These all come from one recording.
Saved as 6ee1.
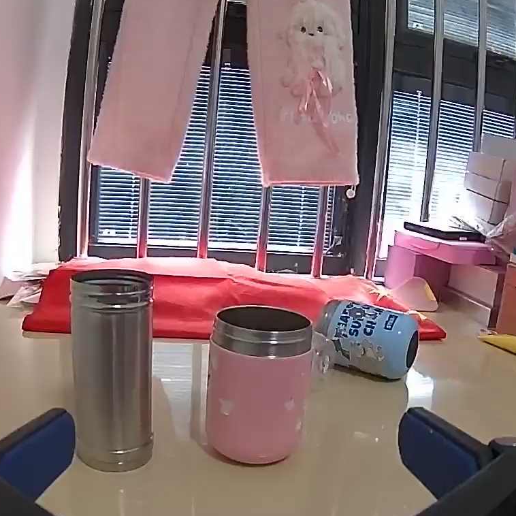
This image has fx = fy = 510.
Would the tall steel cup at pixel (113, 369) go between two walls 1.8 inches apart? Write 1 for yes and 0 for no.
0
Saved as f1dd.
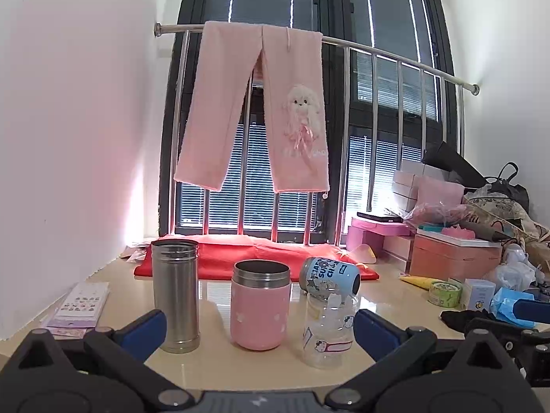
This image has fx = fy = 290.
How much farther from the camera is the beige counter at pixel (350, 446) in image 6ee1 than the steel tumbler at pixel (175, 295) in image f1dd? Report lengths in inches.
3
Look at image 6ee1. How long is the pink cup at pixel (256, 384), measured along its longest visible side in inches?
5
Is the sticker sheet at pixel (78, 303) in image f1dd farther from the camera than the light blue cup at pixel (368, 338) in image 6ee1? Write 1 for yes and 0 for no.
0
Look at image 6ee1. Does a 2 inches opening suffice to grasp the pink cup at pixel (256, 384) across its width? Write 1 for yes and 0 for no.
0
